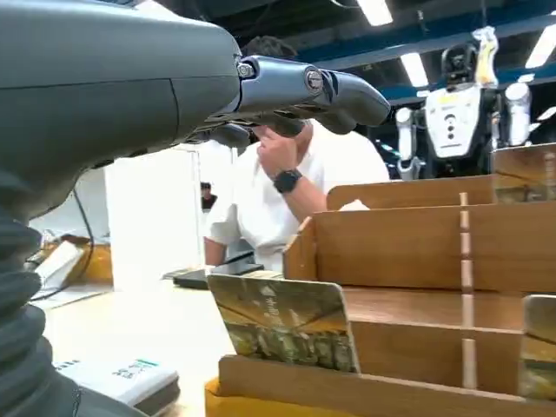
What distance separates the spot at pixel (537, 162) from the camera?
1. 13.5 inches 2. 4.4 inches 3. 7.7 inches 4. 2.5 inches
3
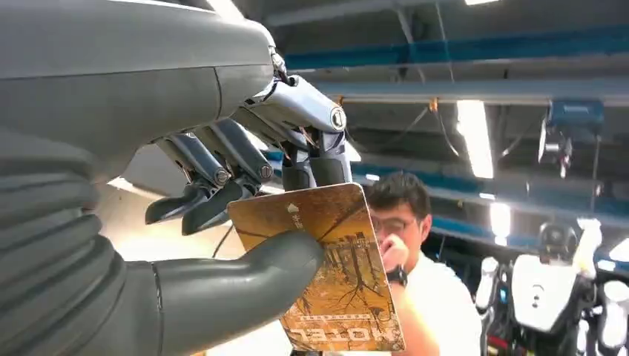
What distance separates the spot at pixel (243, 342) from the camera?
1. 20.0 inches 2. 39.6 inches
1
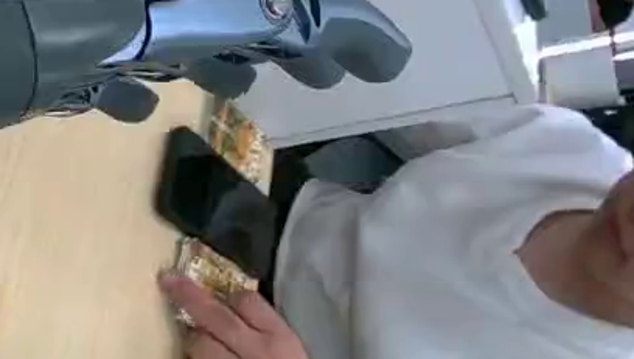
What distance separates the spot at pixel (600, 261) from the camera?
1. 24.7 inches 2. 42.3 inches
1
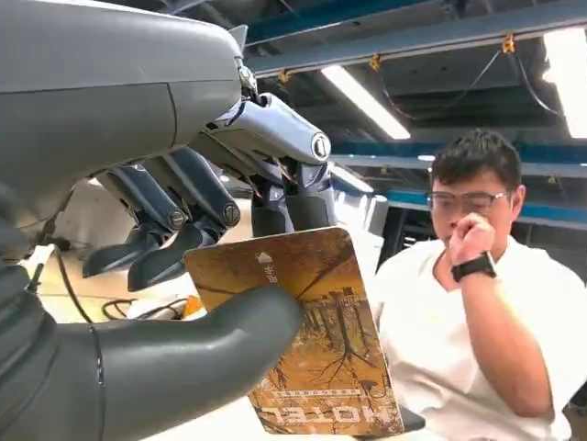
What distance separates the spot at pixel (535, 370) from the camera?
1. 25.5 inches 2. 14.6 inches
1
